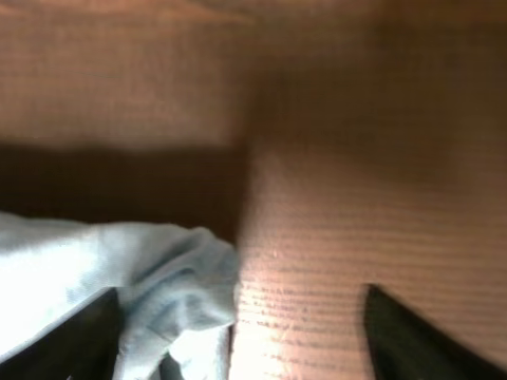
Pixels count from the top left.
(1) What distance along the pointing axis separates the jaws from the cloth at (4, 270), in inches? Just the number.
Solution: 1.6
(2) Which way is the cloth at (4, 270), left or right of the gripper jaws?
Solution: left
